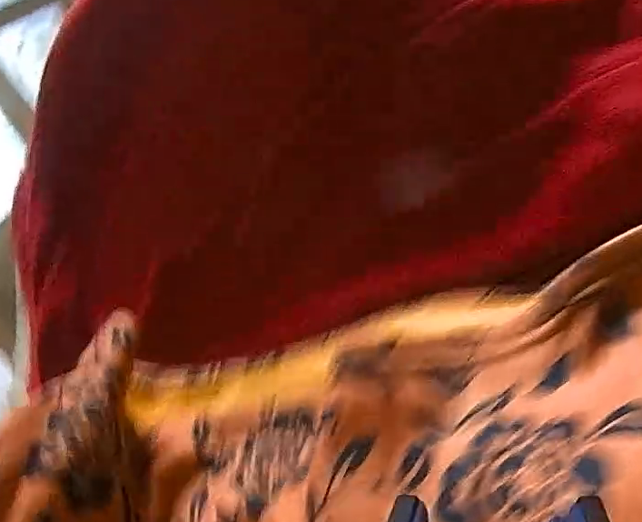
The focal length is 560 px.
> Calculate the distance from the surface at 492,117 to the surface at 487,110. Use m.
0.005 m
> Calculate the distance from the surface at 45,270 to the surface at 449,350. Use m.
0.469 m
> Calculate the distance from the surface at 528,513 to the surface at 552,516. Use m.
0.010 m
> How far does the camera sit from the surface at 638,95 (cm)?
22.5 cm
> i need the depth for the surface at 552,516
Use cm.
14.6 cm
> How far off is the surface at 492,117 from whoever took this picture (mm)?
283 mm
